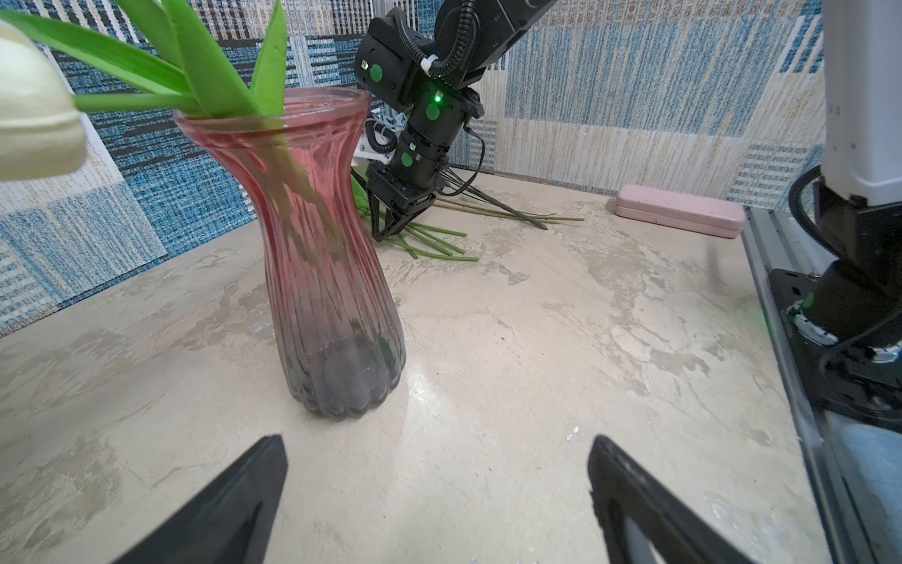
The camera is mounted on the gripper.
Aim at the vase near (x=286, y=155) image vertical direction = up
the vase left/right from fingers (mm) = left by 68
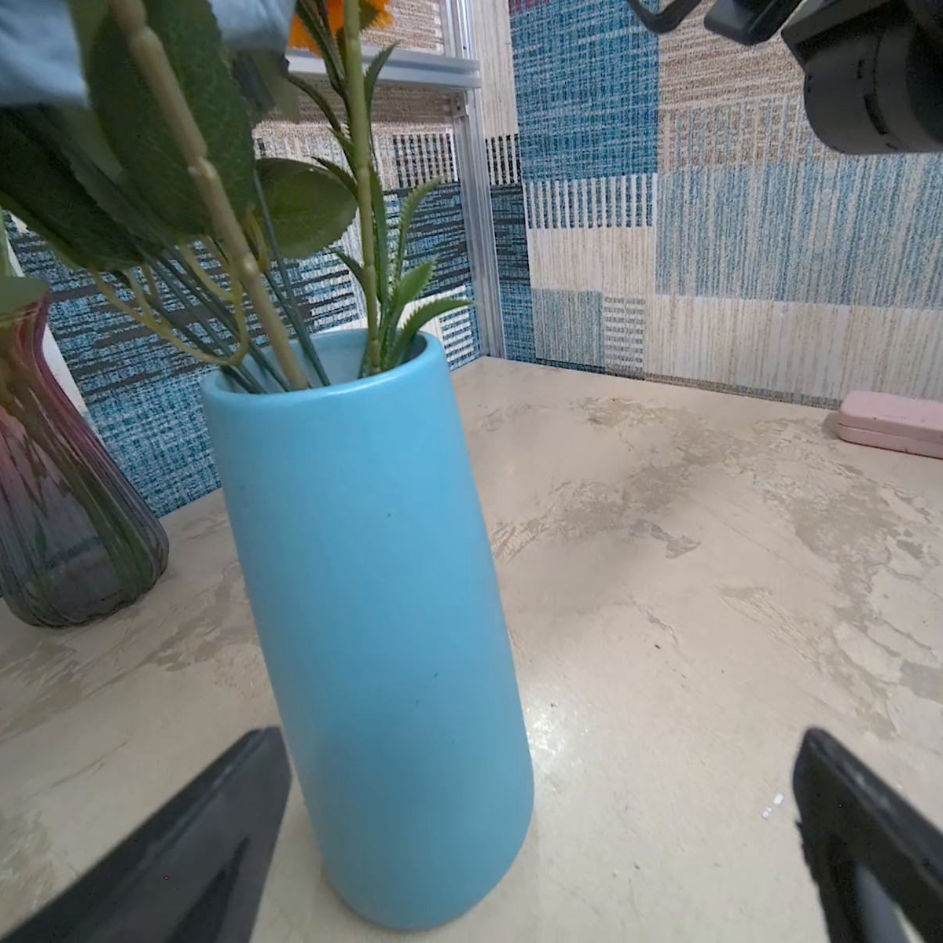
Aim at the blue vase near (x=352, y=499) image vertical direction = up
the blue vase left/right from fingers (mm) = left by 49
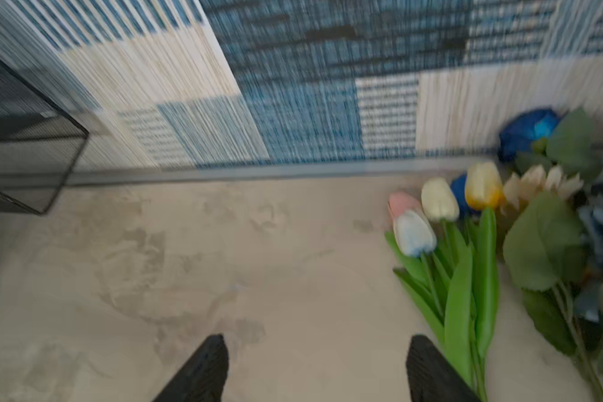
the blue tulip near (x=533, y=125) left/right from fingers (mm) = right by 230
